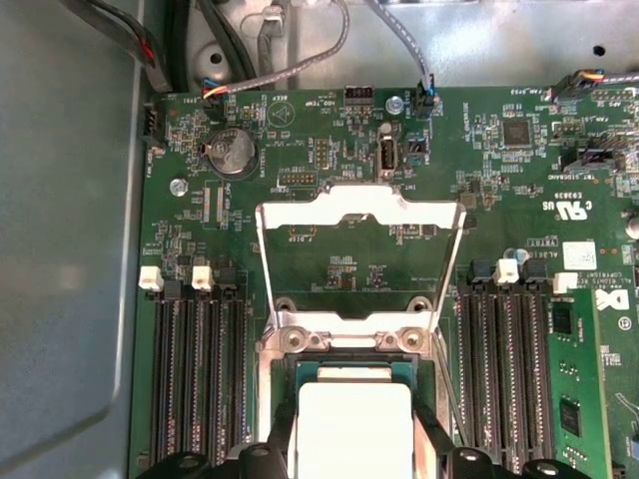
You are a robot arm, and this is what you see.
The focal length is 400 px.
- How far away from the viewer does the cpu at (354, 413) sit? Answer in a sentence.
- Measured from the camera, the cpu at (354, 413) is 14.1 centimetres away.
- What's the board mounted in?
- It's sitting inside a grey metal chassis.
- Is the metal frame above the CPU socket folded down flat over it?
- No, it's open.
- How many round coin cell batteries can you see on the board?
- Just one.
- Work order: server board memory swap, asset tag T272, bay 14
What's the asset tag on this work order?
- The asset tag is T272.
